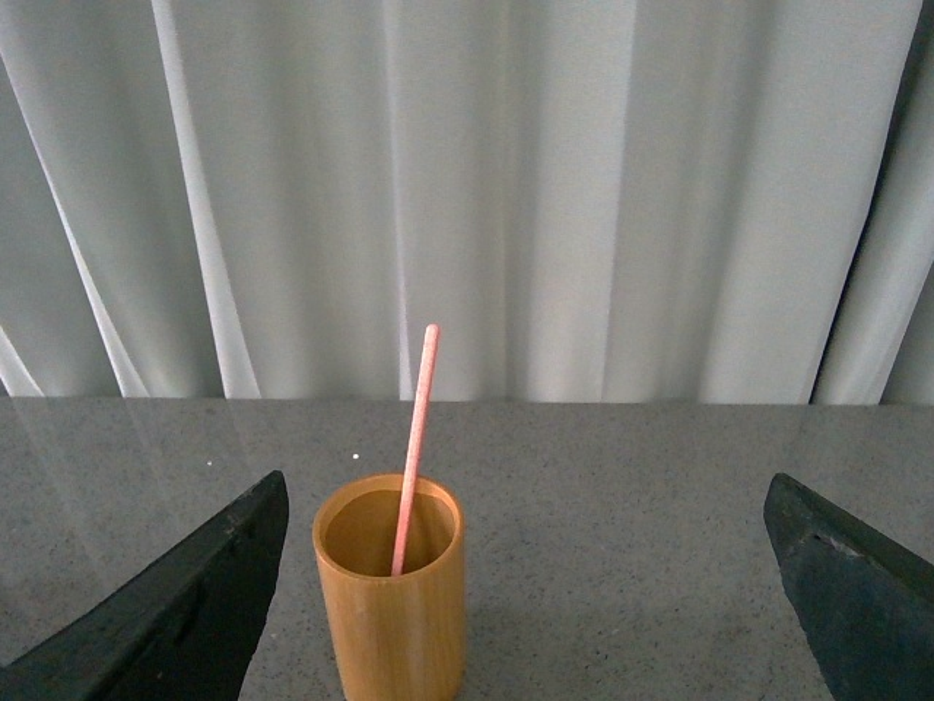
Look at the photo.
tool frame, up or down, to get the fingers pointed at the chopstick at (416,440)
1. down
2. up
1
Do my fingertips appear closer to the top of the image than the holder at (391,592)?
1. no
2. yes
2
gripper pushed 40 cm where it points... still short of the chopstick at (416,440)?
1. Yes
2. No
2
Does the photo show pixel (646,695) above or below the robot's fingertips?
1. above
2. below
2
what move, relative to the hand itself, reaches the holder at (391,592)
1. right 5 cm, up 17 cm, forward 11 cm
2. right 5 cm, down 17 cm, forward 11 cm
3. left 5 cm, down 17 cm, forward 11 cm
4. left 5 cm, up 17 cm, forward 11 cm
3
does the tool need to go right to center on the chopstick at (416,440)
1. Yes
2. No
2
